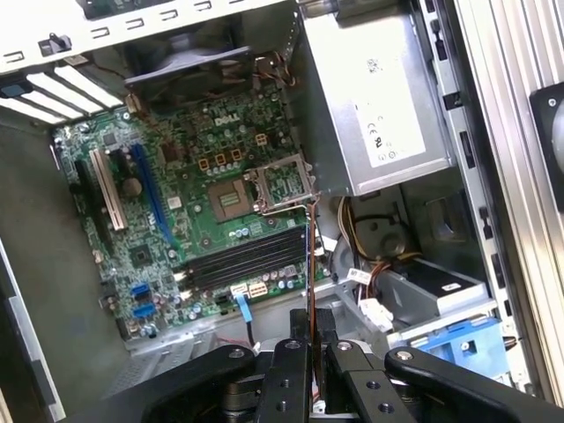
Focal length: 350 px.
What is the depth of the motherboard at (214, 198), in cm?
37.6
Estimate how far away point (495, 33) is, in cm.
24.3
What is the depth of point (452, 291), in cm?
26.5
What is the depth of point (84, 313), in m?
0.330
